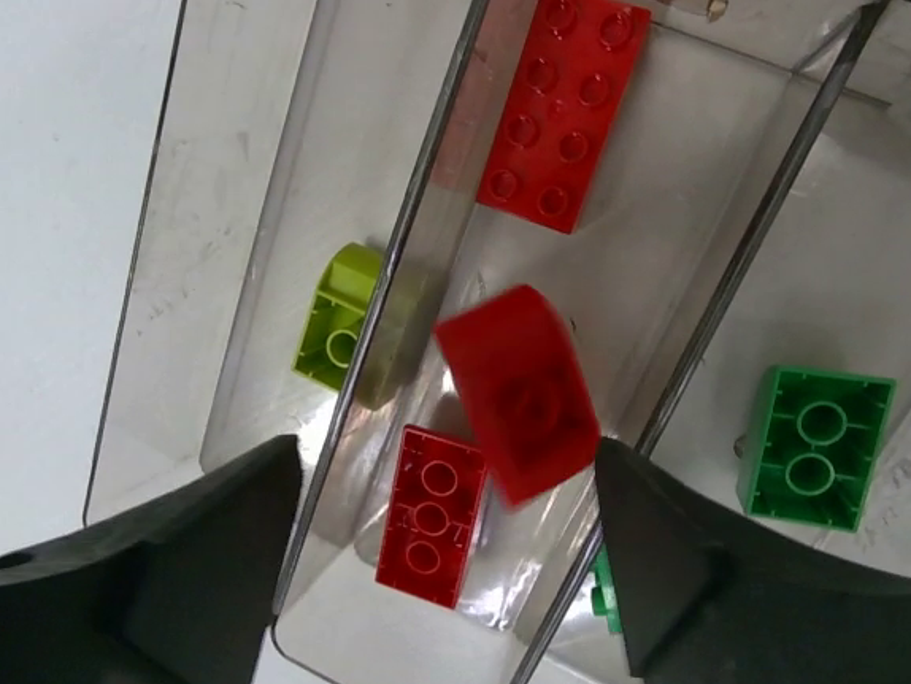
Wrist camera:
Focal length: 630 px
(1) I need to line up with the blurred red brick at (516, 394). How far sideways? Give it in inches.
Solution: Right: 0.7 inches.
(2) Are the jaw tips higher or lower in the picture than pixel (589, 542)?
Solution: Higher.
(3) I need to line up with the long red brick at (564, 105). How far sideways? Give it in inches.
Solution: Right: 1.3 inches.
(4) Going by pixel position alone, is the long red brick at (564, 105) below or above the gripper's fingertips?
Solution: Above.
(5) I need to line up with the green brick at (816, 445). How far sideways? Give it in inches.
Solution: Right: 4.2 inches.
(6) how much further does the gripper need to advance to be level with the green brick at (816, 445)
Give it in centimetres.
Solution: 2.0 centimetres.
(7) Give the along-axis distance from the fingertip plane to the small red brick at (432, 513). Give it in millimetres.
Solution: 22 millimetres.
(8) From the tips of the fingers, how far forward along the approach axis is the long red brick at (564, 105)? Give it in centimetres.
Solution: 9.4 centimetres.
